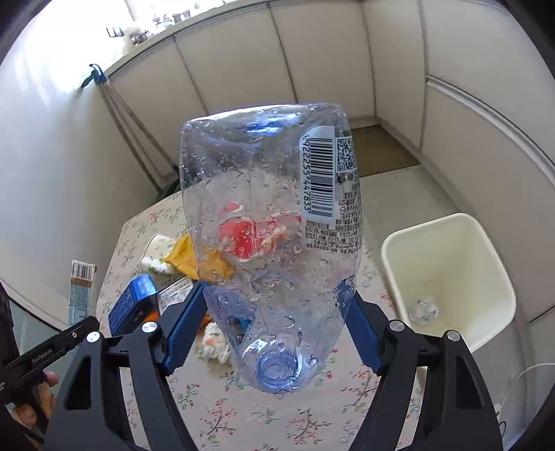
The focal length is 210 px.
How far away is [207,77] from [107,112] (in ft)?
1.592

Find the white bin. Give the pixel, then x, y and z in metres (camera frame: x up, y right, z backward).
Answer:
(451, 271), at (-0.093, 0.398, -0.348)

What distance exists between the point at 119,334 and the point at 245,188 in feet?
1.325

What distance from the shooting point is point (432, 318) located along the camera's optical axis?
38.6 centimetres

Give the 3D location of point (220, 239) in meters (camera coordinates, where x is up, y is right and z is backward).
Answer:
(-0.004, -0.022, -0.088)

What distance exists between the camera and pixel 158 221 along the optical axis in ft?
1.580

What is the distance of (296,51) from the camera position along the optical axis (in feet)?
2.182

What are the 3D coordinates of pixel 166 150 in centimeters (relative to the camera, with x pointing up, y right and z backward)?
(40.3, -54.5, -94.3)

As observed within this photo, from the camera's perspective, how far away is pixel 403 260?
331mm

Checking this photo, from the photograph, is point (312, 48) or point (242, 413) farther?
point (312, 48)

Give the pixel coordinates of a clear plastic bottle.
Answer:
(271,215)

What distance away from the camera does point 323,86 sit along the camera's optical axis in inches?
31.58

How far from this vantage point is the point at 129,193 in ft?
2.566

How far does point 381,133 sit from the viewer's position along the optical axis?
36.86 inches

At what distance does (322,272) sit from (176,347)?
67 millimetres

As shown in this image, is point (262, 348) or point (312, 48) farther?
point (312, 48)

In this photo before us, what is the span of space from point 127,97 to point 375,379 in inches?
48.46

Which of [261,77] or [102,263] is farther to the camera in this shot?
[261,77]

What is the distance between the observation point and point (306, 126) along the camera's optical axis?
0.073 metres
